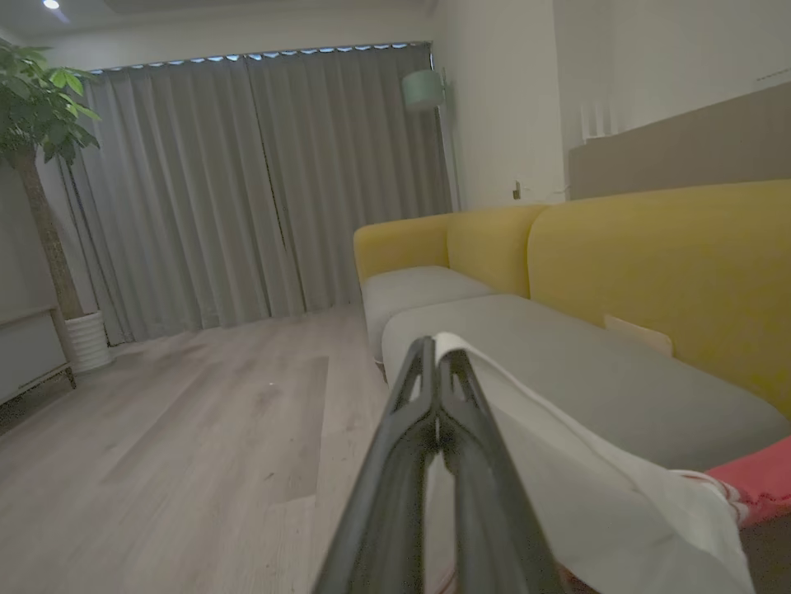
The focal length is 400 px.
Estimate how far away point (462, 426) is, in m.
0.076
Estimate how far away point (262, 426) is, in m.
1.546
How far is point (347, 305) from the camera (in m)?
3.557
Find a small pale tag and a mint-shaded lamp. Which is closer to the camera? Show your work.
Small pale tag: at (638, 335), depth ≈ 100.2 cm
Mint-shaded lamp: at (423, 90), depth ≈ 288.1 cm
Compare the depths: 100.2 < 288.1
Answer: small pale tag
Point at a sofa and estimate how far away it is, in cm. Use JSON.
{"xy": [731, 271], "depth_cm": 73.3}
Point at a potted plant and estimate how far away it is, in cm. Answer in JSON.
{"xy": [13, 108], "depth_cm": 210.4}
